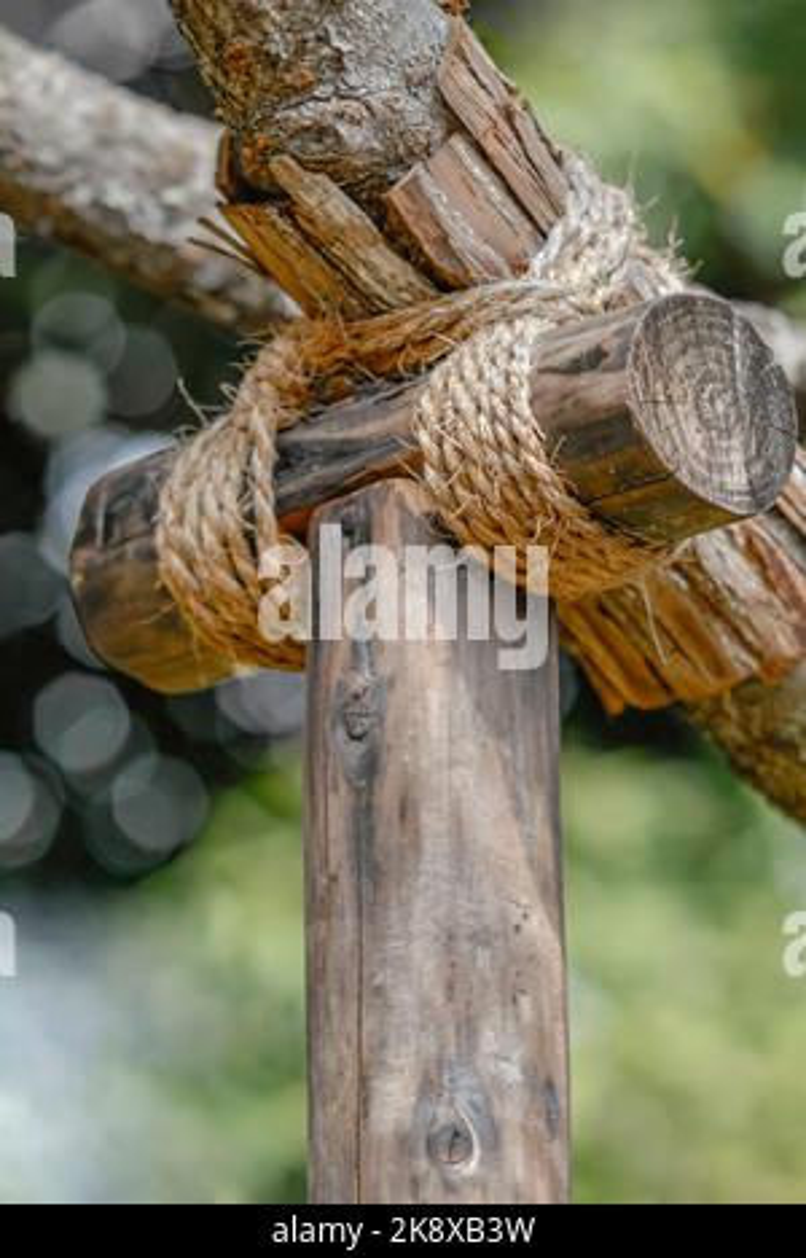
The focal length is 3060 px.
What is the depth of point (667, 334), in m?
1.142
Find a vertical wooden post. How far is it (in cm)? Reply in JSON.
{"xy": [431, 912], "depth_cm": 113.6}
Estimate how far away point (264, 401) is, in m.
1.282
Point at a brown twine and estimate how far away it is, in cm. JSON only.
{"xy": [447, 431], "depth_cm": 117.7}
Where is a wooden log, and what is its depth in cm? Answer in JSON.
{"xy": [578, 442], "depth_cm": 114.0}
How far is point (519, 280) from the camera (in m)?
1.213
